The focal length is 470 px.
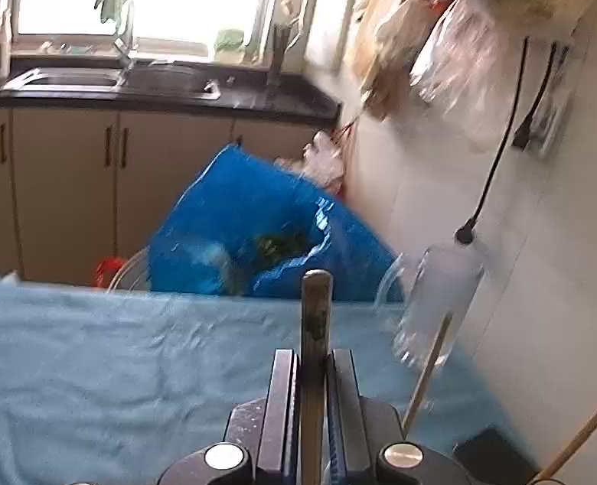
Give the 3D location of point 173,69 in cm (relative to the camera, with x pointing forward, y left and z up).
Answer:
(154.0, 44.4, 60.9)

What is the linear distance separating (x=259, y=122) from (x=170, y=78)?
366mm

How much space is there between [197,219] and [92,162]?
0.784m

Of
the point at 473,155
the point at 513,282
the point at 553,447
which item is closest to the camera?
the point at 553,447

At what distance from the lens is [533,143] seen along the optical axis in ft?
2.158

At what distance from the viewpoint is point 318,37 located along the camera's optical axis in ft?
5.423

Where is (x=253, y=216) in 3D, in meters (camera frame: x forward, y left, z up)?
(0.911, 0.087, 0.050)

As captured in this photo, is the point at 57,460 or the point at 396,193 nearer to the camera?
the point at 57,460

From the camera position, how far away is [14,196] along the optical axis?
139.3 cm

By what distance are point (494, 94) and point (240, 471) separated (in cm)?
77.5

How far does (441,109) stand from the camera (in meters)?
0.737

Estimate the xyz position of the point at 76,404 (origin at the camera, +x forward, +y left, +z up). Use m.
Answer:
(0.437, 0.236, -0.170)

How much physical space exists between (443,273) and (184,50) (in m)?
1.736

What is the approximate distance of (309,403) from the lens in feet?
0.383

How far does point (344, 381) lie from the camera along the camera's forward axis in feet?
0.347

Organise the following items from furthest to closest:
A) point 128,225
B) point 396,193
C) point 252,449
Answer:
point 128,225, point 396,193, point 252,449

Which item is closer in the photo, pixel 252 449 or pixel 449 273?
pixel 252 449

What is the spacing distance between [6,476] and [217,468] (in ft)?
1.327

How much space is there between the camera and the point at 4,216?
141.6 centimetres

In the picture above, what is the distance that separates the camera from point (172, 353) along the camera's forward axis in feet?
1.781

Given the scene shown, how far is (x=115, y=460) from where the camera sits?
0.390 m

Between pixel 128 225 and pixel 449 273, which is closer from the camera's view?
pixel 449 273

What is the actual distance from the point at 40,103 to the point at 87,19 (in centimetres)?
72.5
